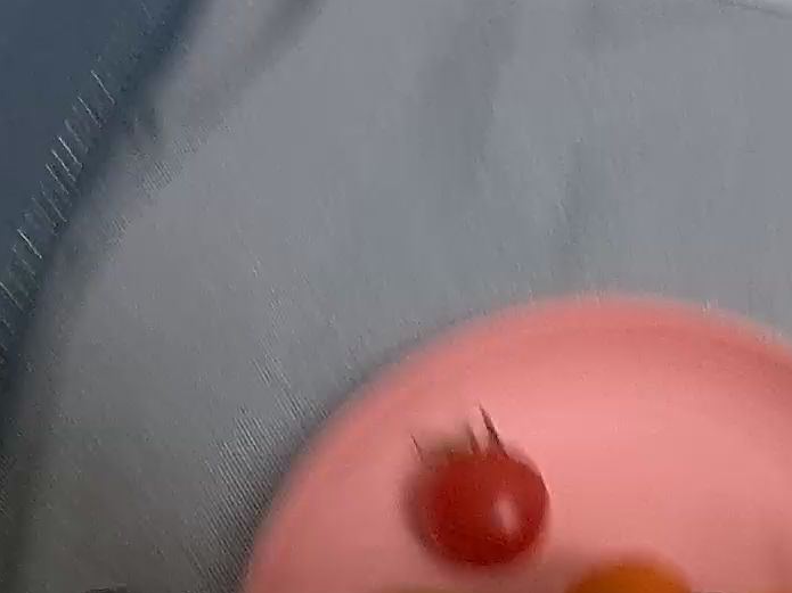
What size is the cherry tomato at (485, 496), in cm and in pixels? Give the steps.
Real size ~ 3.3 cm
Edges: (424, 537), (533, 465)
Size in the image = sqrt((533 - 424)**2 + (537 - 465)**2) = 131 px
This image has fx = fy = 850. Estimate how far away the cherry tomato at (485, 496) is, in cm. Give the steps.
Depth = focal length * real size / size in the image = 850 * 3.3 / 131 = 21.4 cm
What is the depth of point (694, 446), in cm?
22.7
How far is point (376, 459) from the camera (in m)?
0.21
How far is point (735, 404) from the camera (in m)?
0.23
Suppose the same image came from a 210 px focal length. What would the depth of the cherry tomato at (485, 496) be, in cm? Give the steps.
Depth = focal length * real size / size in the image = 210 * 3.3 / 131 = 5.3 cm
